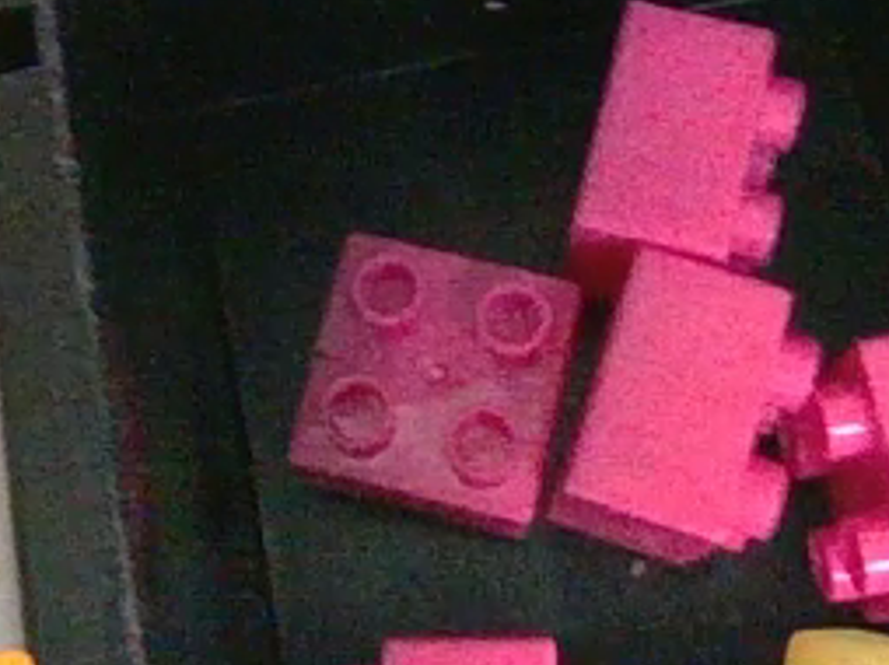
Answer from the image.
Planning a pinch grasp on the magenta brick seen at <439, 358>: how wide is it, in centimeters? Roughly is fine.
3 centimeters.
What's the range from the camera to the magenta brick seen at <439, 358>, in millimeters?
172 millimeters.
